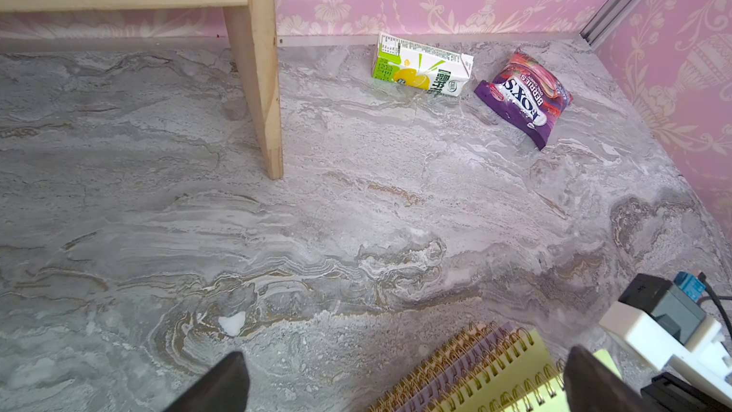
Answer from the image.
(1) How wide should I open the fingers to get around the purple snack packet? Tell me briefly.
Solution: Just about 4.4 inches.
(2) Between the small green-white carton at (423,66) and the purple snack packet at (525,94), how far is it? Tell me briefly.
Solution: Straight line: 6.5 inches.
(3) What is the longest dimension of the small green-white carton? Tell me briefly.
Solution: 5.3 inches or so.
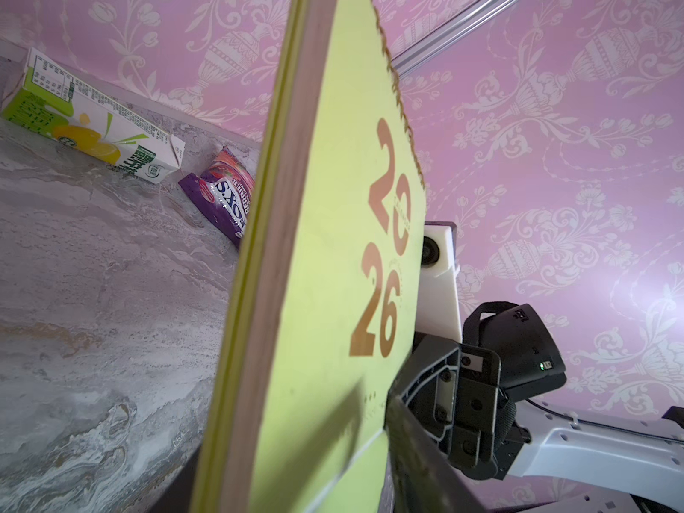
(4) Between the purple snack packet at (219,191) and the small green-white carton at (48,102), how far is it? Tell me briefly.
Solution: Straight line: 7.2 inches.
